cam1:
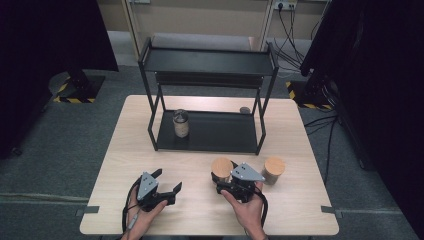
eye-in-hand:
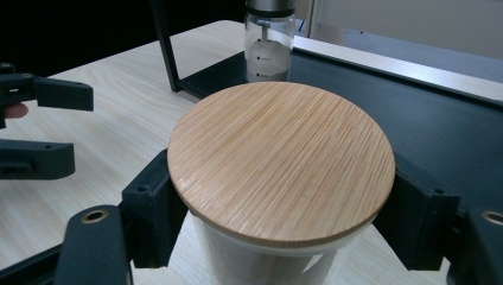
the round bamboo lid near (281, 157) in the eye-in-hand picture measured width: 2.3 inches.
